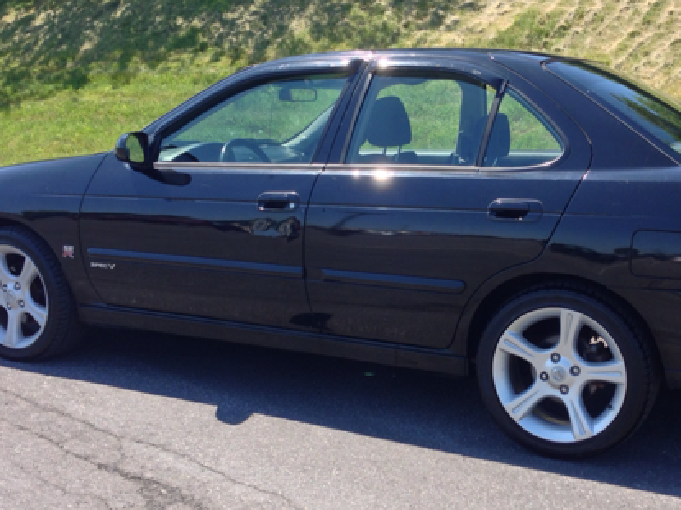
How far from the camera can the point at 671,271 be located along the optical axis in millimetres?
3342

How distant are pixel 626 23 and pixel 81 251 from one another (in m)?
10.8

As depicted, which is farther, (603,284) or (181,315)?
(181,315)

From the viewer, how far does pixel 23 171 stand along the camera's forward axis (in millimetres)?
5160

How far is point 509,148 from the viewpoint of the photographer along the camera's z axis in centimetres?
386

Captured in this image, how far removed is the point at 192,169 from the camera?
15.1ft

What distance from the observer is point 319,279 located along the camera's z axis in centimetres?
414

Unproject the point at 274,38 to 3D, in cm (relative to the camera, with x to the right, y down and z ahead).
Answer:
(-125, -418, 1808)

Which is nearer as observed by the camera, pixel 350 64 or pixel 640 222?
pixel 640 222

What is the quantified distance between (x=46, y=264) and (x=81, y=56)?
16556 millimetres

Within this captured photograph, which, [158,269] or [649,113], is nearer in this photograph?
[649,113]

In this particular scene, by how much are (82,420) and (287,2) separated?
1610 cm

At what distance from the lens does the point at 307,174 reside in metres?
4.22

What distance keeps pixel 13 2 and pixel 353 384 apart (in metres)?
23.8

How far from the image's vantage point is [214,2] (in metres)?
20.5

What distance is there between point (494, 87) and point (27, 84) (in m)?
17.1

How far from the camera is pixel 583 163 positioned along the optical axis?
3617 millimetres

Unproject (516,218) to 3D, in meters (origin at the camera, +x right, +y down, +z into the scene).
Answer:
(0.70, -0.15, 3.65)

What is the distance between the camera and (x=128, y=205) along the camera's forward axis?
470 cm

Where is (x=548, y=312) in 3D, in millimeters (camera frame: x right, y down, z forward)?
(834, 229, 3626)

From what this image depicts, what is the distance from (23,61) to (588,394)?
20.0 metres
